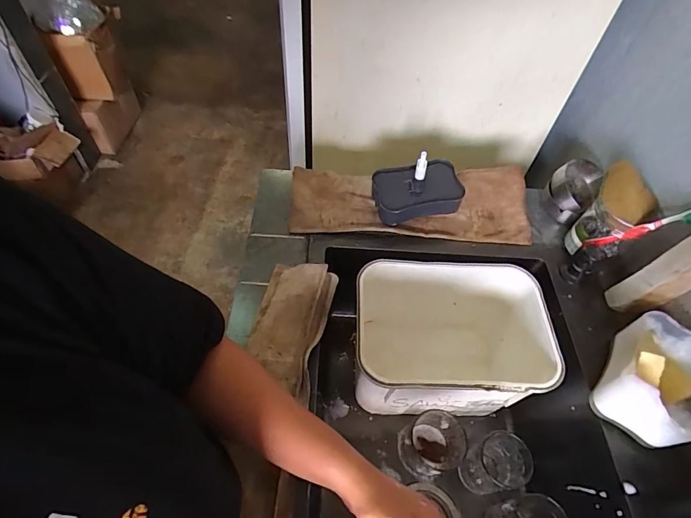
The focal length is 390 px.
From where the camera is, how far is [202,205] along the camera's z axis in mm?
1969

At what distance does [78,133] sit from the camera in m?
1.824

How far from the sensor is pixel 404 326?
2.474 feet

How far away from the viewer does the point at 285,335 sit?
0.494 meters

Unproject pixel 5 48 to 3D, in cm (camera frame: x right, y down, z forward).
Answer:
(-128.3, -79.4, 145.1)

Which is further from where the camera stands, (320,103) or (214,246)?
(214,246)

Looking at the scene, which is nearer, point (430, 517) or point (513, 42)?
point (430, 517)

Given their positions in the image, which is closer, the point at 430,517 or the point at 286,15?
the point at 430,517

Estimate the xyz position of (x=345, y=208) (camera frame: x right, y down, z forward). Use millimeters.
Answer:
(0, -83, 636)

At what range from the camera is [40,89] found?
161.6 centimetres

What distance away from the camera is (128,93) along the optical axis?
2013 mm

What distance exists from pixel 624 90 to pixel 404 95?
0.390m

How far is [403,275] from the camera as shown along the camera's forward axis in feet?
2.017

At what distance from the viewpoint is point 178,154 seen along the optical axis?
231.2 centimetres

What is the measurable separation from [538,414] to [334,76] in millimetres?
742

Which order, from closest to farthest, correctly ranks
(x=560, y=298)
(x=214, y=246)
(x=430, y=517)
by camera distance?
(x=430, y=517), (x=560, y=298), (x=214, y=246)

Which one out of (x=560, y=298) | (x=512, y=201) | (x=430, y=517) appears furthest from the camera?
(x=512, y=201)

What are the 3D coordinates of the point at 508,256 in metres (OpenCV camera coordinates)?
(0.262, -0.004, 0.619)

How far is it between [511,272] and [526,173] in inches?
14.91

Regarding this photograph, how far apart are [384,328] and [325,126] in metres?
0.483

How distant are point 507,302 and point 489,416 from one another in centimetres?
20.8

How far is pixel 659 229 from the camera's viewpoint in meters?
0.537

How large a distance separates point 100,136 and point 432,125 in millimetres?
1992
